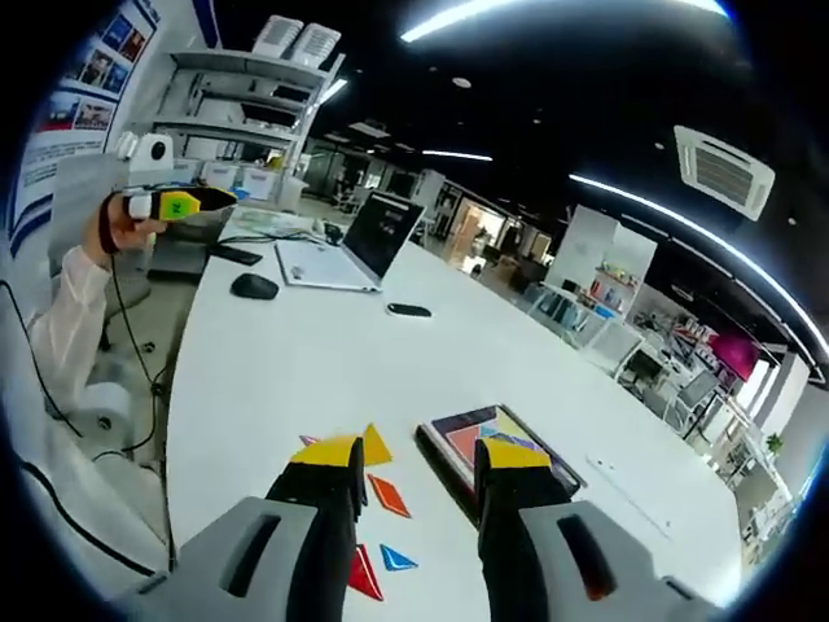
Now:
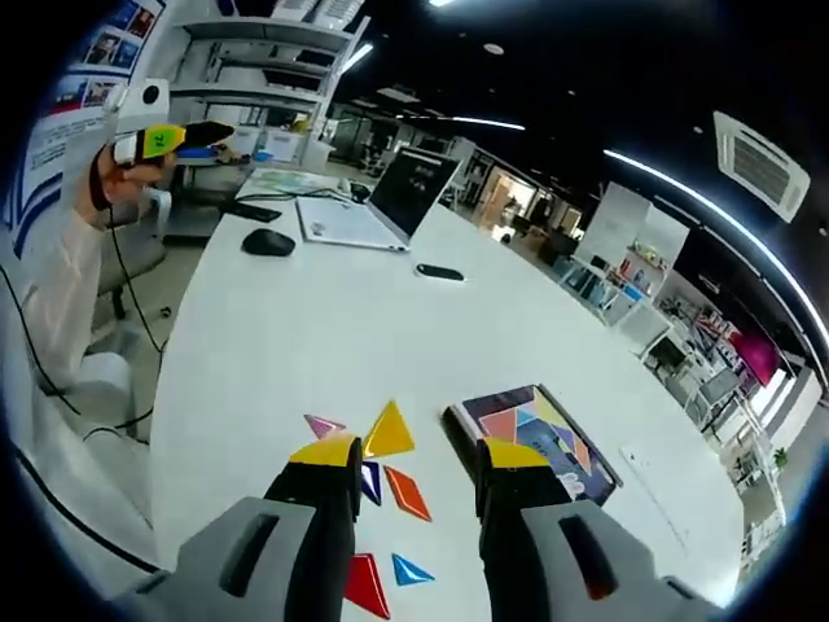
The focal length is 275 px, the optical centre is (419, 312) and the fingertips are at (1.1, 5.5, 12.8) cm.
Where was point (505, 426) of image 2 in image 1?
[469, 441]
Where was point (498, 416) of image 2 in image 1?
[463, 432]
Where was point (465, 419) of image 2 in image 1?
[434, 435]
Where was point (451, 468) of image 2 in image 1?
[425, 475]
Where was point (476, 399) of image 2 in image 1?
[443, 419]
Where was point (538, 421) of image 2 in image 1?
[500, 435]
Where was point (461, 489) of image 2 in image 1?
[437, 491]
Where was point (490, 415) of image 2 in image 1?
[456, 431]
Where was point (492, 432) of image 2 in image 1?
[459, 445]
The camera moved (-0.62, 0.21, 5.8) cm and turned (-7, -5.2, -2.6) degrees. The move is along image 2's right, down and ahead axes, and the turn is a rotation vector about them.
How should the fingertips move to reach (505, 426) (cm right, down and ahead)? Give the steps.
Same point in image 1: (469, 441)
Lens distortion: too large to triangulate
Depth by eye ~ 26.8 cm
Right of the camera ~ 9.4 cm
Down from the camera ~ 12.3 cm
From the fingertips = (right, down, depth) - fingertips = (9.4, 12.3, 26.8) - (1.1, 5.5, 12.8) = (8.3, 6.8, 14.0) cm
Would closing now pinch that exact spot? no
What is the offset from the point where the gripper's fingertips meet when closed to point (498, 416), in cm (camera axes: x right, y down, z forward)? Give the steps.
Same point in image 1: (463, 432)
Lens distortion: too large to triangulate
Depth by eye ~ 27.9 cm
Right of the camera ~ 8.7 cm
Down from the camera ~ 11.5 cm
From the fingertips = (right, down, depth) - fingertips = (8.7, 11.5, 27.9) - (1.1, 5.5, 12.8) = (7.6, 6.0, 15.1) cm
Would closing now pinch that exact spot? no
